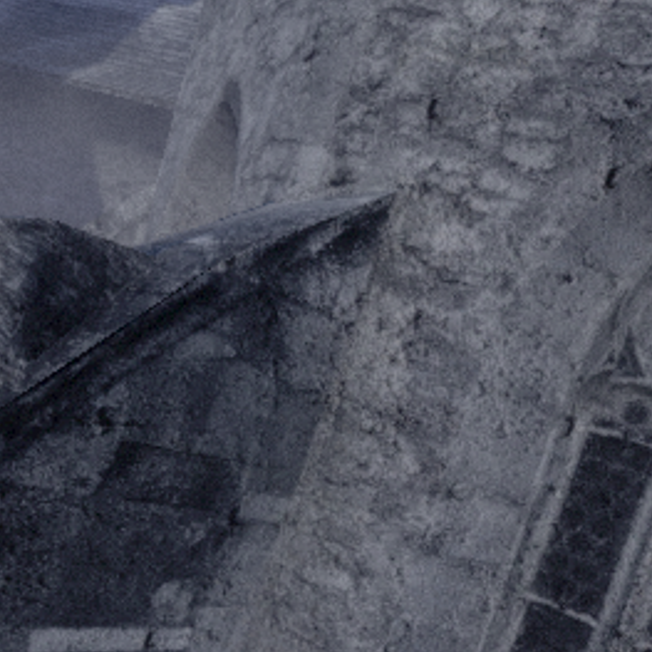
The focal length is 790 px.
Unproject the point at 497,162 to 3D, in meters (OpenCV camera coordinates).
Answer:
(0.56, -0.52, 2.75)

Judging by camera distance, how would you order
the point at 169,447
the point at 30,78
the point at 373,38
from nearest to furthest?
1. the point at 169,447
2. the point at 373,38
3. the point at 30,78

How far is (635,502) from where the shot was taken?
2.65 metres

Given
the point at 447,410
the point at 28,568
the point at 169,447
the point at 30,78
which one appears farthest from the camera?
the point at 30,78

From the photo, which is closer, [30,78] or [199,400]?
[199,400]

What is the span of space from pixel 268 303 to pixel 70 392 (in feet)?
2.28

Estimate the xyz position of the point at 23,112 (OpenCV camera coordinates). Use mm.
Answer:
(-3428, -2344, 9093)

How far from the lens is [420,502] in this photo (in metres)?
2.65

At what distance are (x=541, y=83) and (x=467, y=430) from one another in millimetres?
1155

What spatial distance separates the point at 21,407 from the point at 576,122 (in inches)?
75.5

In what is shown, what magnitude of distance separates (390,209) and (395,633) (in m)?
1.45

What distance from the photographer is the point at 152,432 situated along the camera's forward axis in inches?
93.4

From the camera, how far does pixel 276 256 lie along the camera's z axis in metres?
2.54

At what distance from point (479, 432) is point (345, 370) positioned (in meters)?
0.51

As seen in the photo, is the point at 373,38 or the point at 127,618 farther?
the point at 373,38

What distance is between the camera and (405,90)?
9.60ft

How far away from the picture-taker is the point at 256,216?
2.87 m

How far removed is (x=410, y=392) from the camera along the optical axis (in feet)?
8.95

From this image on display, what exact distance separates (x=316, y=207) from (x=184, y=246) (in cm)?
50

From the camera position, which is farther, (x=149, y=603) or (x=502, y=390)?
(x=502, y=390)

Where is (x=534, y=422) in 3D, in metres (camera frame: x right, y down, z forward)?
(0.70, 0.34, 2.71)

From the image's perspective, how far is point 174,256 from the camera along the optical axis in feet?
8.37

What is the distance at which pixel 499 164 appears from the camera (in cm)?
274
